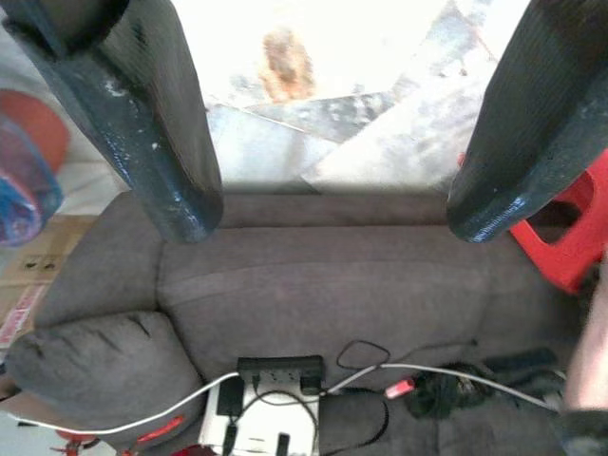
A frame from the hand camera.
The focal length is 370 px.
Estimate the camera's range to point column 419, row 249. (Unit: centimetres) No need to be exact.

83 centimetres

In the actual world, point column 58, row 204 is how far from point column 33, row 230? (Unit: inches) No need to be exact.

3 inches

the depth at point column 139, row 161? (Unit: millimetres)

62 millimetres

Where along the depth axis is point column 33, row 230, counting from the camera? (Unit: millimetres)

811 millimetres

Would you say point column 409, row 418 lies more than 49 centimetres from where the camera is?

Yes

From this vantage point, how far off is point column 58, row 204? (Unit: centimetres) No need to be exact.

84 centimetres

